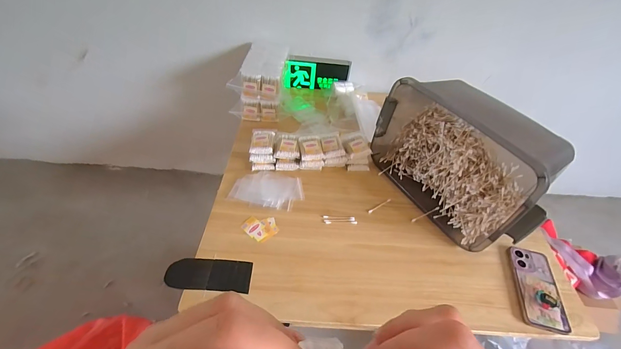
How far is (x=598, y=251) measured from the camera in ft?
4.314

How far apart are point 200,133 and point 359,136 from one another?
1128 mm

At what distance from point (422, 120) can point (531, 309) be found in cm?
46.2

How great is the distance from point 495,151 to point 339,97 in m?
0.460

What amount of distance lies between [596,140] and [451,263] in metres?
1.612

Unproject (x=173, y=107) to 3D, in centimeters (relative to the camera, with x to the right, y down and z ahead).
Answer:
(-73.5, -35.7, 151.6)

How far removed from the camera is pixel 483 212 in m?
0.612

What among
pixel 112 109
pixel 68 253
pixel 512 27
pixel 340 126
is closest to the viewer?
pixel 340 126

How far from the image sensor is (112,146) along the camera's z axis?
57.63 inches

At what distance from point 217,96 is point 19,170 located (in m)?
0.926

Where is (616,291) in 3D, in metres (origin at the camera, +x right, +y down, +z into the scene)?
(1.024, 0.392, 0.947)

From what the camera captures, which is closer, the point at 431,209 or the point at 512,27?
the point at 431,209

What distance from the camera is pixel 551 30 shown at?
5.042 ft

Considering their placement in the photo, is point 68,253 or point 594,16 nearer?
point 68,253

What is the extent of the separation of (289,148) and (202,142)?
3.488ft

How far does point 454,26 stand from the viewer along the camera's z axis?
1.893m

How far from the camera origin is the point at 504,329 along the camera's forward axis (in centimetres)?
51.5

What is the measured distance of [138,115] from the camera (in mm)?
1499

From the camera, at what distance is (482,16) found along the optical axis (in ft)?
5.732

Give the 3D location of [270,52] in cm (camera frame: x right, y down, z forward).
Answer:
(-12.7, -38.5, 89.2)

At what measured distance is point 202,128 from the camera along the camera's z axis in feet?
5.208

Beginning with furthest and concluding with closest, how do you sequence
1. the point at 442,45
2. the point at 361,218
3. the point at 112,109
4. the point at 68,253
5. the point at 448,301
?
the point at 442,45, the point at 112,109, the point at 68,253, the point at 361,218, the point at 448,301
